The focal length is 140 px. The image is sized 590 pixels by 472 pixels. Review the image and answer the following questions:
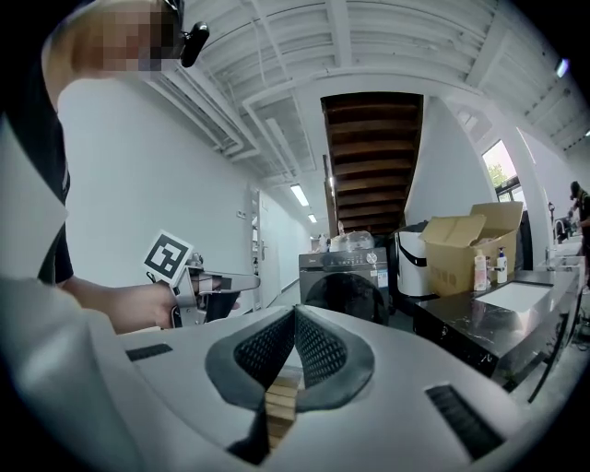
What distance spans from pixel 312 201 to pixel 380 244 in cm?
231.6

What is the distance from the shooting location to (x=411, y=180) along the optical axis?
1676mm

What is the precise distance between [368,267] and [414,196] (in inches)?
76.16

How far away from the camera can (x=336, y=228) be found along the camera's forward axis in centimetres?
256.7

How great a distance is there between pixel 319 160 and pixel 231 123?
142.4 centimetres

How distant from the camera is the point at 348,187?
194.3cm

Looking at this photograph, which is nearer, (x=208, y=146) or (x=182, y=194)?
(x=182, y=194)

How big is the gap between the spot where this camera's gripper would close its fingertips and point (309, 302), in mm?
891

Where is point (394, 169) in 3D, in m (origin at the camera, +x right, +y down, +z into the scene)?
(1.372, -0.966, 1.598)

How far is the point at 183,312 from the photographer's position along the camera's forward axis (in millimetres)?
156

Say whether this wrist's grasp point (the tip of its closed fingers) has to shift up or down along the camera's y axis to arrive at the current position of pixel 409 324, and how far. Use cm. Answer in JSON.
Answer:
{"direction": "down", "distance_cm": 86.0}

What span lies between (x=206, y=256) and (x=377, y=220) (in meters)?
2.755

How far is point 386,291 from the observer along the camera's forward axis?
739mm

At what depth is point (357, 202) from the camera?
210.9cm

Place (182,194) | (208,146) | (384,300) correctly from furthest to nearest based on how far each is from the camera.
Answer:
(208,146)
(182,194)
(384,300)

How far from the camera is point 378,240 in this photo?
2.210 m

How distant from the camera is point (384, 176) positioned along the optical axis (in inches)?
71.23

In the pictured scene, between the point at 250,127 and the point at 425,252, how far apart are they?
2.615m

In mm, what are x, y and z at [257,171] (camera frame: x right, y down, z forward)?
(-720, -1255, 2408)

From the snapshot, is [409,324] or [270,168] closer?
[409,324]

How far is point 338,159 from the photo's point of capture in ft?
5.649

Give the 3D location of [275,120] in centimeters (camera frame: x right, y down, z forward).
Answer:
(-23.0, -129.0, 124.8)

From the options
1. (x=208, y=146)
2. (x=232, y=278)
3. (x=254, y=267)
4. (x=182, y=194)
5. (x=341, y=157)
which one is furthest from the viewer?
(x=254, y=267)

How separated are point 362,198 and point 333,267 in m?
1.695

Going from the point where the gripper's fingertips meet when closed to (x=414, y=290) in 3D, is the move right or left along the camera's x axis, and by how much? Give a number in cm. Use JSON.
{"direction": "right", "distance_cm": 130.9}

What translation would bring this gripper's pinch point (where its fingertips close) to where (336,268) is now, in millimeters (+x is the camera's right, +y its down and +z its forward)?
(268, 144, 754)

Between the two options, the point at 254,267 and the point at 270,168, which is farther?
the point at 270,168
